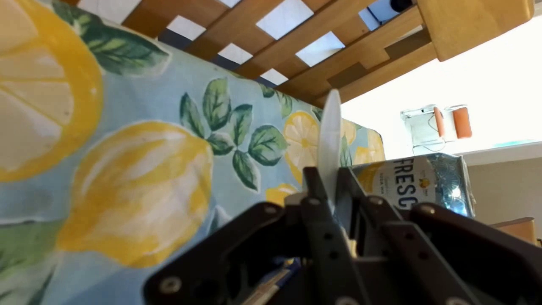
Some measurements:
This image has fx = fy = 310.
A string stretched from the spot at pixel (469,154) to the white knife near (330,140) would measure 238.1cm.
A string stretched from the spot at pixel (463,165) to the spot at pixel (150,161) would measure 24.3cm.
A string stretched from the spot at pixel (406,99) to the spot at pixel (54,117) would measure 428.6cm.
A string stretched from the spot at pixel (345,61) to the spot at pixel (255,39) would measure 10.2cm.
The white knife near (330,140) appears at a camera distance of 16.0cm.
